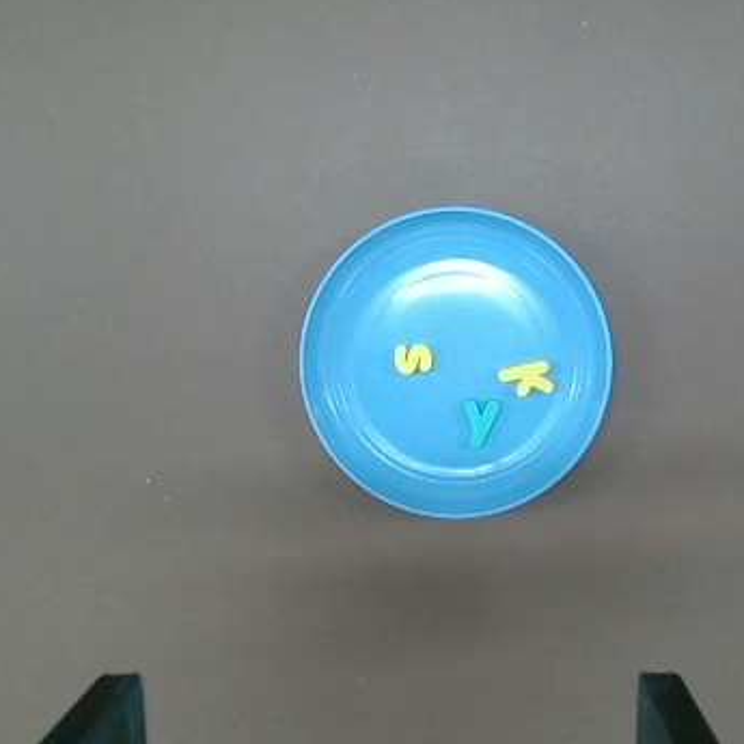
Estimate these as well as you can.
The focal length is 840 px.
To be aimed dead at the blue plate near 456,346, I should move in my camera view up.
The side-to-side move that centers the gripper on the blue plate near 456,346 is 16 mm right.
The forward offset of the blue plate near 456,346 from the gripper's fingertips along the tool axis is 387 mm.
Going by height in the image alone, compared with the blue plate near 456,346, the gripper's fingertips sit lower.
